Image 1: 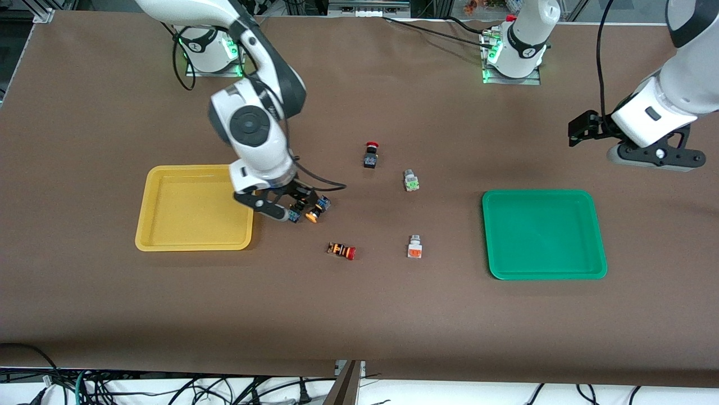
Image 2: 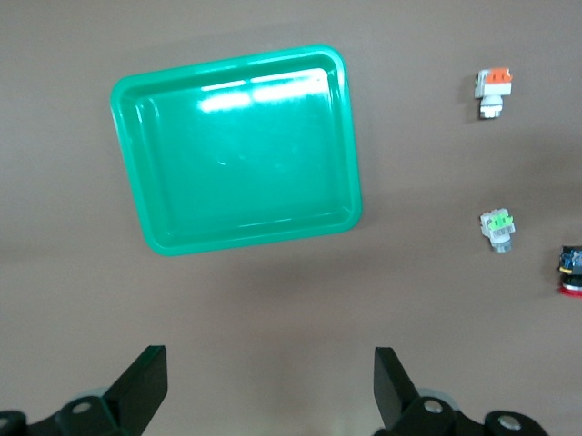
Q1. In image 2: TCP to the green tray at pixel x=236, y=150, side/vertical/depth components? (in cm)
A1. Left 7.6 centimetres, then up 13.7 centimetres, then forward 38.0 centimetres.

